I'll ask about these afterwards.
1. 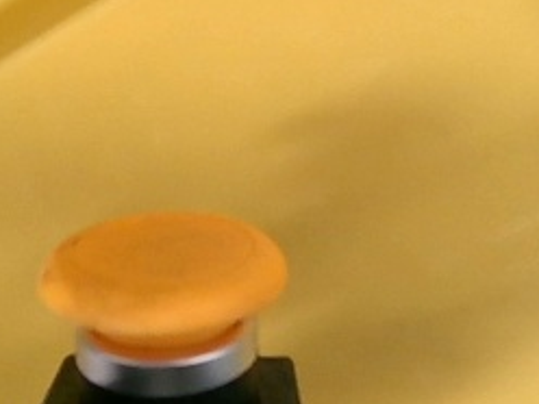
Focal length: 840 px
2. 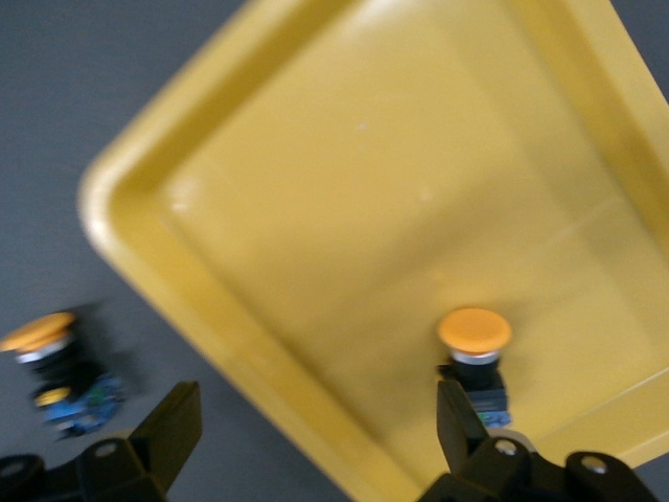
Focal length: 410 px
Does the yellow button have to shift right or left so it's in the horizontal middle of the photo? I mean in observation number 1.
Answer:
Right
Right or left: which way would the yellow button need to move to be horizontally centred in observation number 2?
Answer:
Left
